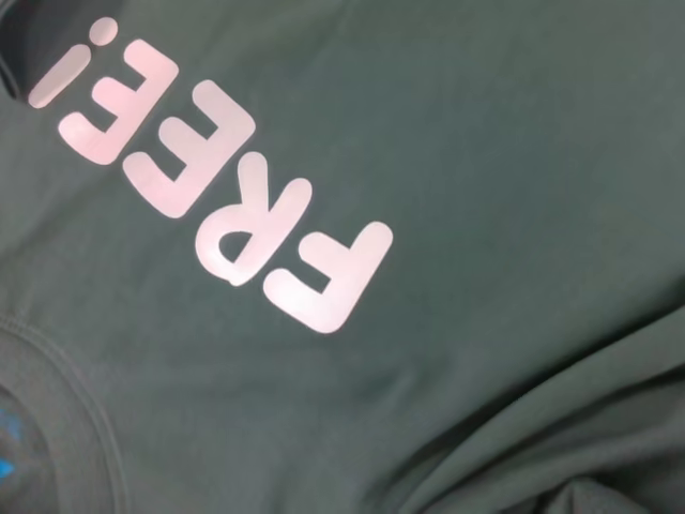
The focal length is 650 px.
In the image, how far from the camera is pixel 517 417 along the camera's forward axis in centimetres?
19.9

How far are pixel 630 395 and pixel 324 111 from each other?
0.15 meters

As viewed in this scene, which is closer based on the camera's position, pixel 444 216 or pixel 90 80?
pixel 444 216

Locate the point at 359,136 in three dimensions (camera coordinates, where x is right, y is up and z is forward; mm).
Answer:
(4, 47, 250)

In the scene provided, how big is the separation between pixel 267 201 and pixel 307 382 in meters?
0.07

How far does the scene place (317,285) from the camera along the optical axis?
9.53 inches

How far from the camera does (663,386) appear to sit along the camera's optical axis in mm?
202

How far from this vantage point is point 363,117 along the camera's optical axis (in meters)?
0.25

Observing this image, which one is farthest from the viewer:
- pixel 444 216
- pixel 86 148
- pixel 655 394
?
pixel 86 148

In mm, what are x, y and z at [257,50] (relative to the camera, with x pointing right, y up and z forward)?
(-38, 86, 267)

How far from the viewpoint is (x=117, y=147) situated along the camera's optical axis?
0.27 metres

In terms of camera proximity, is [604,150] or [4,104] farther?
[4,104]

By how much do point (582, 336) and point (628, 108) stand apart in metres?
0.08

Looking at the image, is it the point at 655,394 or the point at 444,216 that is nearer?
the point at 655,394

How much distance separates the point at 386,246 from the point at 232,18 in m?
0.12

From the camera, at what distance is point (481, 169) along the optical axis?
23.7 cm

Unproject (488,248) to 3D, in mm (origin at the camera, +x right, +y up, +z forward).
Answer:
(49, 4, 231)

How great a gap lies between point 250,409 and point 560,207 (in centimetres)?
13.2

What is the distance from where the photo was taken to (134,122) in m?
0.27

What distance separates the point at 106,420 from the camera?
251mm

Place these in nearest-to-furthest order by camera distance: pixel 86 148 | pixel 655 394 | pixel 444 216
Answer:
pixel 655 394, pixel 444 216, pixel 86 148

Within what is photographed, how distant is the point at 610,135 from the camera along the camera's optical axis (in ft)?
0.75

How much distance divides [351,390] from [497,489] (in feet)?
0.20
